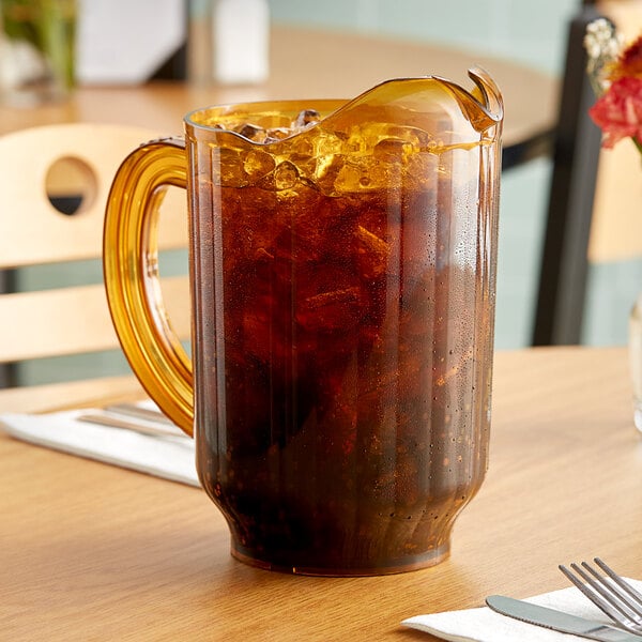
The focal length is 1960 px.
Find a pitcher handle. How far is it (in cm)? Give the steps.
Position in the image: (143, 275)
Opposite edges: (135, 151), (180, 427)
Size in pixels = √((180 − 135)² + (427 − 151)²) = 280 px
Actual size ≈ 12.5 cm
Depth = focal length × actual size / size in pixels = 1960 × 12.5 / 280 = 87.5 cm
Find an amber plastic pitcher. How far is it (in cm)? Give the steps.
Position in the image: (326, 314)
Opposite edges: (318, 104), (335, 575)
Size in pixels = √((335 − 318)² + (575 − 104)²) = 471 px
Actual size ≈ 19.2 cm
Depth = focal length × actual size / size in pixels = 1960 × 19.2 / 471 = 79.9 cm
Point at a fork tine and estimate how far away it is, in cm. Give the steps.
Position in the image: (591, 592)
Opposite edges: (561, 564), (618, 620)
Size in pixels = √((618 − 561)² + (620 − 564)²) = 80 px
Actual size ≈ 3.1 cm
Depth = focal length × actual size / size in pixels = 1960 × 3.1 / 80 = 76.0 cm
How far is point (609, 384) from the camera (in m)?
1.159
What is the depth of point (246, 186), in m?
0.786
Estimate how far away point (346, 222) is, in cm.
77.7
